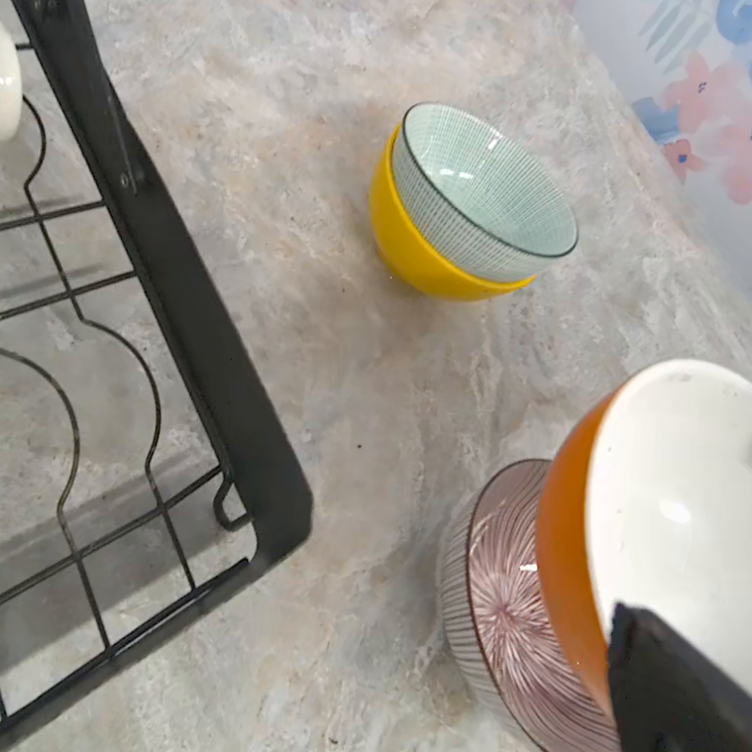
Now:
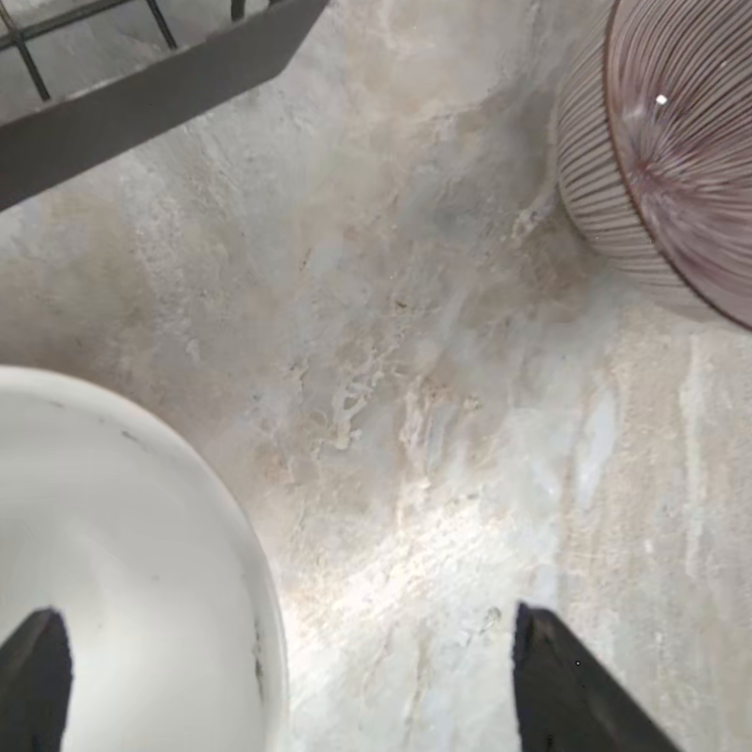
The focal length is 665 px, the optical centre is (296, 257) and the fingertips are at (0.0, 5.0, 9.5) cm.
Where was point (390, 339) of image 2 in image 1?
out of view
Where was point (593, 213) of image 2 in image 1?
[462, 659]
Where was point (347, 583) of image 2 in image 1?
out of view
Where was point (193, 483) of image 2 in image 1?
out of view
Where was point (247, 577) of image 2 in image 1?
out of view
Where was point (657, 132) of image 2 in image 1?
[510, 582]
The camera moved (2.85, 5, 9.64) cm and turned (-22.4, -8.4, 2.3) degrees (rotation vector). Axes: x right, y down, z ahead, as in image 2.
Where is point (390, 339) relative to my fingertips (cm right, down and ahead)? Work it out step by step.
Match in image 1: out of view, so can't triangulate
Estimated depth ≈ 20.1 cm
Right of the camera ≈ 2.9 cm
Down from the camera ≈ 2.3 cm
Offset = (right, down, depth) − fingertips = (2.9, 2.3, 20.1) − (0.0, 5.0, 9.5) = (2.9, -2.7, 10.6) cm
Would the fingertips close on that exact spot? no
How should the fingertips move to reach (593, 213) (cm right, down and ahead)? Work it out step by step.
Match in image 1: (462, 659)
Lens distortion: small, but non-square pixels can throw off triangulation
Estimated depth ≈ 19.6 cm
Right of the camera = (x − centre x) × depth / focal length = (593 − 296) × 19.6 / 665 = 8.8 cm
Down from the camera = (y − centre y) × depth / focal length = (213 − 257) × 19.6 / 665 = -1.3 cm
Offset = (right, down, depth) − fingertips = (8.8, -1.3, 19.6) − (0.0, 5.0, 9.5) = (8.8, -6.3, 10.1) cm
Would the fingertips close on that exact spot? no
